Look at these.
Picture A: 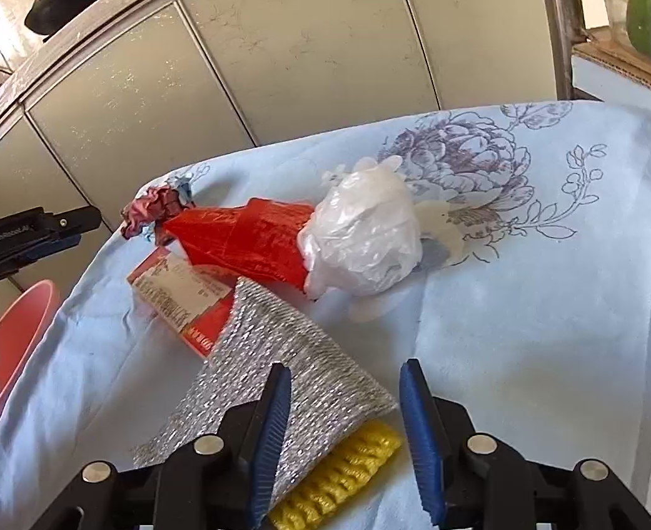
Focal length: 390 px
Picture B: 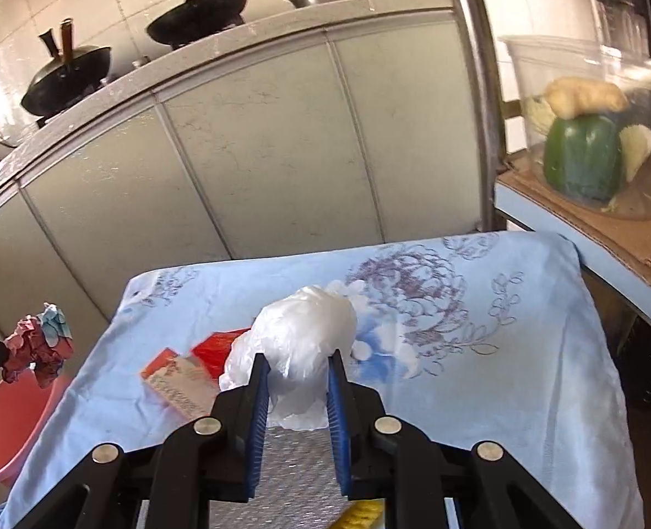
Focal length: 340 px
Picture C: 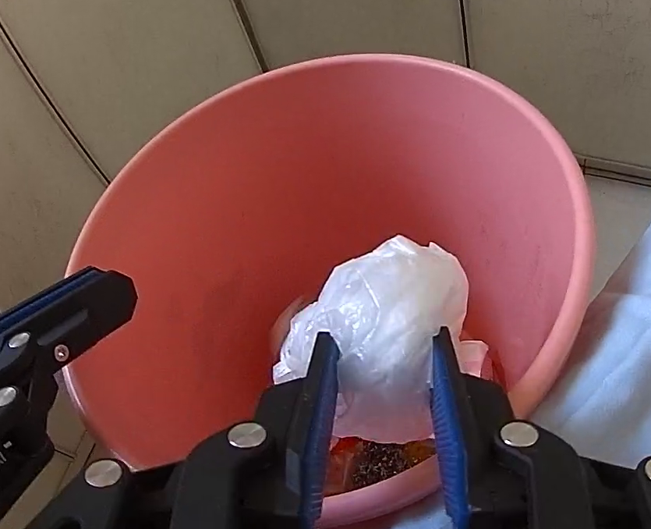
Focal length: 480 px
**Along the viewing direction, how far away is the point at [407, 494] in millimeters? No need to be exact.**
115 millimetres

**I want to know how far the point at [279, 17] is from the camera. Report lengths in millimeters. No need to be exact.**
712 millimetres

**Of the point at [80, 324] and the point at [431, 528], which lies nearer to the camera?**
the point at [431, 528]

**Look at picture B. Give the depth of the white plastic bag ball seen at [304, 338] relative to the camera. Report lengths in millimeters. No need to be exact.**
119 millimetres

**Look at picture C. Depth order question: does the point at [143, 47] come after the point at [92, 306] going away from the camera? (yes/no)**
yes

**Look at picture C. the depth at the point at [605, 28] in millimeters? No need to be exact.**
475 millimetres

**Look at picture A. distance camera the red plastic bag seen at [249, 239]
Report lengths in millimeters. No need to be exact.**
206 millimetres

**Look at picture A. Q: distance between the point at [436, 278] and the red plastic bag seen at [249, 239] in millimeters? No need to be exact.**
101 millimetres

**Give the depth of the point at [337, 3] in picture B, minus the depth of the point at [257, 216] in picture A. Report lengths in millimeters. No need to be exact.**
371 millimetres

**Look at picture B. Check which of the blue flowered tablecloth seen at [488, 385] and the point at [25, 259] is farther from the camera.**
the point at [25, 259]

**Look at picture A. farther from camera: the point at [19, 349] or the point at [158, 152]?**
the point at [158, 152]

